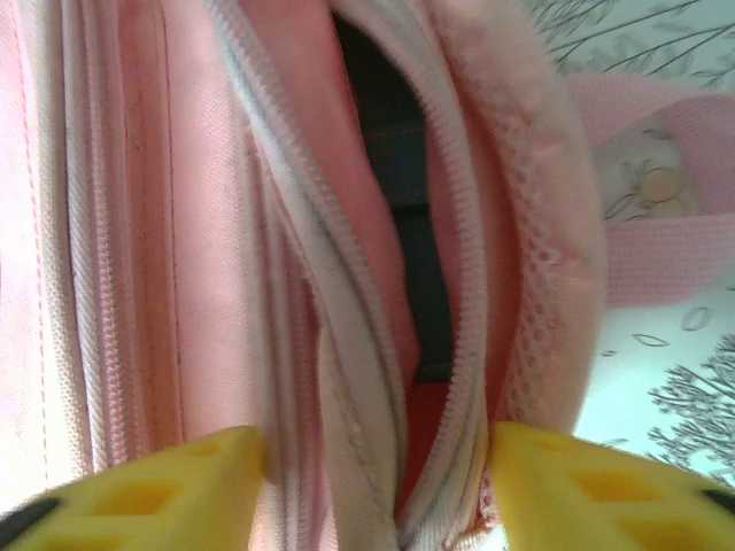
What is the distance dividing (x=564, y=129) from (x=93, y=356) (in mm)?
113

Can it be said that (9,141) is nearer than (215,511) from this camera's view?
No

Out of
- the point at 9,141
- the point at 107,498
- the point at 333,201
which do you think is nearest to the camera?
the point at 107,498

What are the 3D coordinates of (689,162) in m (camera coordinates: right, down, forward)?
(0.087, -0.031, 0.121)

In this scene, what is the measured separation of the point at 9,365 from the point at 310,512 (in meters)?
0.086

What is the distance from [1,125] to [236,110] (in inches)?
2.43

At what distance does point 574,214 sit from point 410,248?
0.118 ft

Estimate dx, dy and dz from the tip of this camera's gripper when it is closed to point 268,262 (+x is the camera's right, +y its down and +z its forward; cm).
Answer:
(-2.3, -3.8, 0.1)

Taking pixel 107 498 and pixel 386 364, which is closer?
pixel 107 498

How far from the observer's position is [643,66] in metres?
0.127

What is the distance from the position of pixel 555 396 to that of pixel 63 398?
11.0 cm

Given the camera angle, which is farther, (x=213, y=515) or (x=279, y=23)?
(x=279, y=23)

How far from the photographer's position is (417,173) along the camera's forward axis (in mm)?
104

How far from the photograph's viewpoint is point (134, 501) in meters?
0.069

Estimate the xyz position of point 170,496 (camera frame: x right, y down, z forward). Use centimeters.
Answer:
(-3.1, 3.4, 6.8)

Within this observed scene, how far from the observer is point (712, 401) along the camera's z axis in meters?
0.119

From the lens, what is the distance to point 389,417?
88mm

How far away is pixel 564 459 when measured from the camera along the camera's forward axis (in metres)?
0.072

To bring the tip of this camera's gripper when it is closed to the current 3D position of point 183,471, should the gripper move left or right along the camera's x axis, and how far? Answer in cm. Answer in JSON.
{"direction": "left", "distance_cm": 3.1}

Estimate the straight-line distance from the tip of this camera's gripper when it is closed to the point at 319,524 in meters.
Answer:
0.024

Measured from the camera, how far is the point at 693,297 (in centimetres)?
12.1

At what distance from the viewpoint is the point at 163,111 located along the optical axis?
0.344 ft

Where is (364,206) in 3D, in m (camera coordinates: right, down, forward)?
(-0.001, -0.015, 0.096)

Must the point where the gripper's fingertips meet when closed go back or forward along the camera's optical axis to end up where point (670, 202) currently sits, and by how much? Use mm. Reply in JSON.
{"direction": "forward", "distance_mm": 30}

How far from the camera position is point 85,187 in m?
0.100

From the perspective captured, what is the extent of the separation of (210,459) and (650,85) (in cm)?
14.5

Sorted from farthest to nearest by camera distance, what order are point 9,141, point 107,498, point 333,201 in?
point 9,141
point 333,201
point 107,498
